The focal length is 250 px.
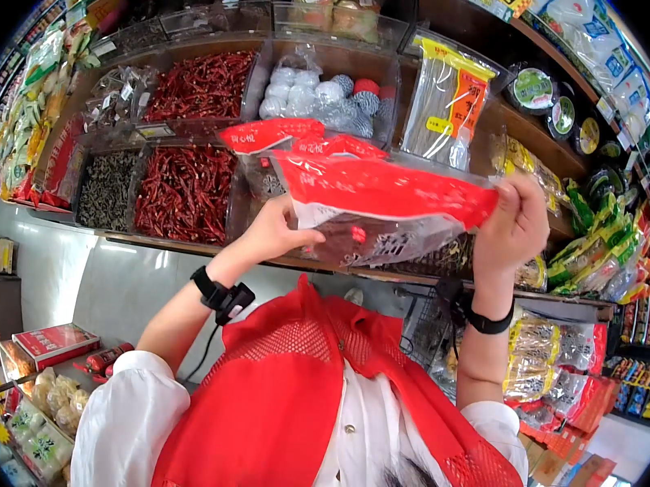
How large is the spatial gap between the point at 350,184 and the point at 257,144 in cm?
34.5

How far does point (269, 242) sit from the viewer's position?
0.997 ft

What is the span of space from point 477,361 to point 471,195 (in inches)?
8.83

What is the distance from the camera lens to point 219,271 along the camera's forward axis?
30.1cm

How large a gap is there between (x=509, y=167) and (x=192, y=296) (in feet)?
2.84

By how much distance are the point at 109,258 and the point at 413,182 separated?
1956mm

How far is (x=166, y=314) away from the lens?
0.870ft

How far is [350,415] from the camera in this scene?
18.8 centimetres

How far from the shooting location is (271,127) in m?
0.43

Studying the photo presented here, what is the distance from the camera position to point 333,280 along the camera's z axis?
55.64 inches

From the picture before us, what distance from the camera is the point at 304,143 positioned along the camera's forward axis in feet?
1.51

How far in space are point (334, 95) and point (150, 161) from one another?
521 millimetres

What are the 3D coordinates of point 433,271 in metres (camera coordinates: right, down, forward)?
(0.344, 0.085, 0.738)

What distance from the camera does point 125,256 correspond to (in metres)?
1.28

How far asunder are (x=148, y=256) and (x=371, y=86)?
1.50m

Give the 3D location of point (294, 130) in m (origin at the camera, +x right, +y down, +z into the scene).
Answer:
(-0.058, -0.221, 0.449)

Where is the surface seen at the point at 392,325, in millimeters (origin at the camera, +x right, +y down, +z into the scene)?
(143, 171, 494)

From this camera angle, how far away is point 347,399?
211 mm
